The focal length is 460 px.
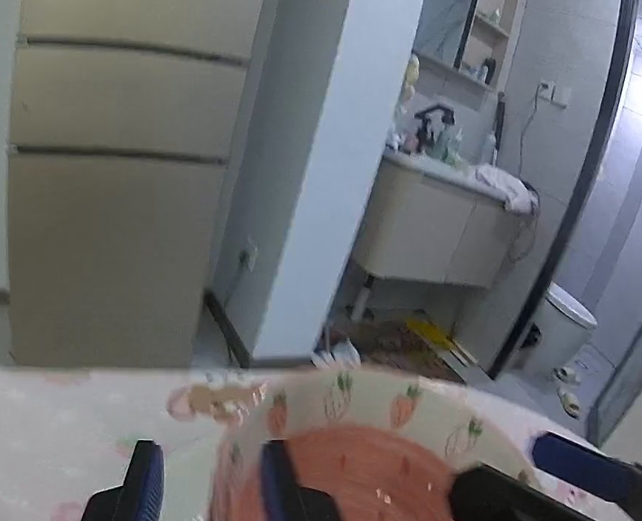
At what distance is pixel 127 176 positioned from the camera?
0.966m

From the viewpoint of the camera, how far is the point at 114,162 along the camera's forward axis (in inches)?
36.85

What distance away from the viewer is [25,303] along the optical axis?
965 millimetres

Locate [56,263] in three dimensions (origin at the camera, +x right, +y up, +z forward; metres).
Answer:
(-0.627, 0.009, 0.965)

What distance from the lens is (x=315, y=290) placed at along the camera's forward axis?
4.942 ft

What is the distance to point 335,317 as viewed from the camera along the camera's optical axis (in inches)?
82.53

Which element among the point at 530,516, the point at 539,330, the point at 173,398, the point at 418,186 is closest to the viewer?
the point at 530,516

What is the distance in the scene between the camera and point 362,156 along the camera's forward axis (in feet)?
4.412

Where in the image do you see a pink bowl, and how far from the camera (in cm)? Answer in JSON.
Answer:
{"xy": [361, 489], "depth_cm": 16.4}

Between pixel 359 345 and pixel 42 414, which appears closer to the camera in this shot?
pixel 42 414

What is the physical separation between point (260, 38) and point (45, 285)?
1.100 metres

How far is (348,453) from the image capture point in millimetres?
166

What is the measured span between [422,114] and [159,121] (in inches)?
48.31

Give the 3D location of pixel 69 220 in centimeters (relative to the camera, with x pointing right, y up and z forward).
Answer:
(-56.9, 10.9, 93.8)

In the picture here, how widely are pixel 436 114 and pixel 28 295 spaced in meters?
1.616

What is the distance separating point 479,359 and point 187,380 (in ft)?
6.887

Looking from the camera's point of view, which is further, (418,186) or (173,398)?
(418,186)

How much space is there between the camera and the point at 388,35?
1200 millimetres
